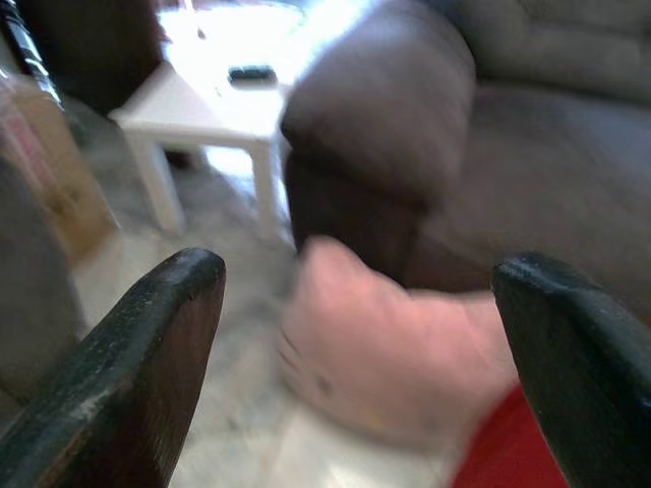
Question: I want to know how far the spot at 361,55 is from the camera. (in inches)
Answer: 24.1

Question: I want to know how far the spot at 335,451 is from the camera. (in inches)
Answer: 30.2

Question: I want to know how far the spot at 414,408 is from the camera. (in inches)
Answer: 25.7

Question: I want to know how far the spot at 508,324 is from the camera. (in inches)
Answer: 3.6

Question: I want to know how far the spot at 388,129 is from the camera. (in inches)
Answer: 20.9

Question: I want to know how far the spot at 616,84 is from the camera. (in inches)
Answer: 33.8

